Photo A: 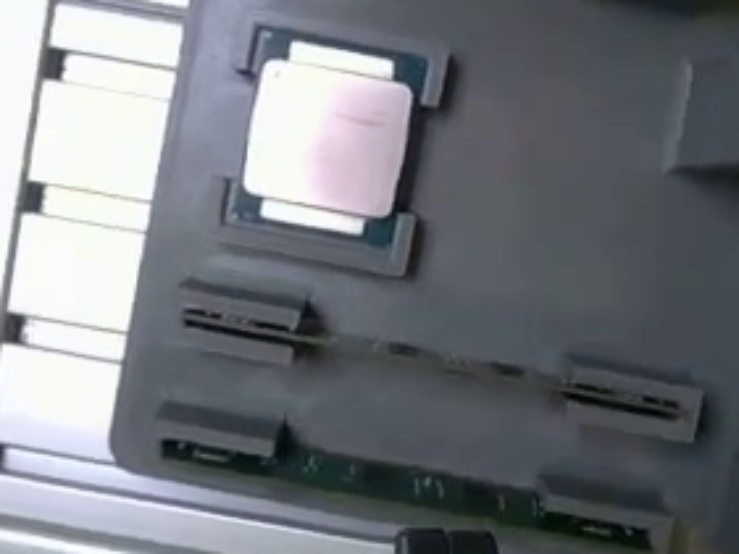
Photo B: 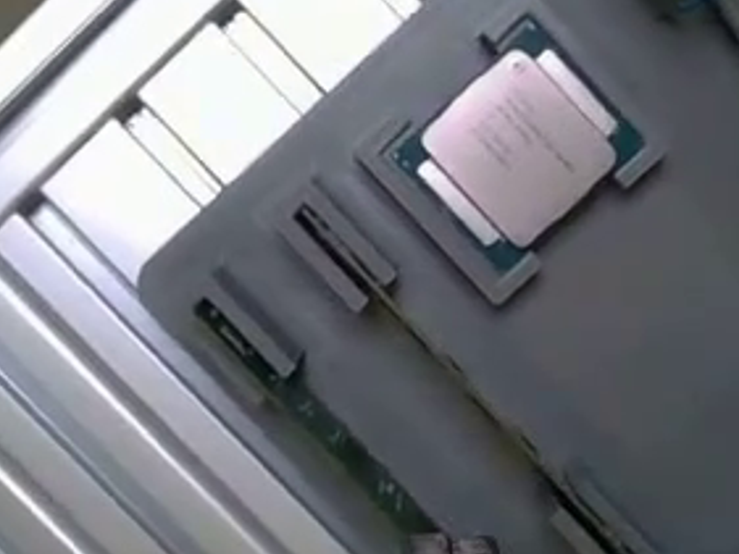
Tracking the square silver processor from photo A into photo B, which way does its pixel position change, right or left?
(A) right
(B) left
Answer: A
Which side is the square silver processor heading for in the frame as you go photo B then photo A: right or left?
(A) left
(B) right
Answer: A
